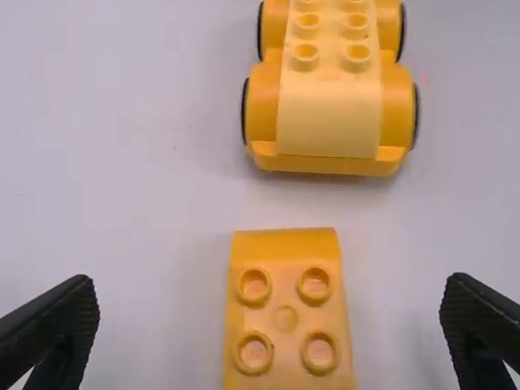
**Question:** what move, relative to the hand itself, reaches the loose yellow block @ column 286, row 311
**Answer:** 0.4 centimeters to the right, 0.8 centimeters down, 0.3 centimeters forward

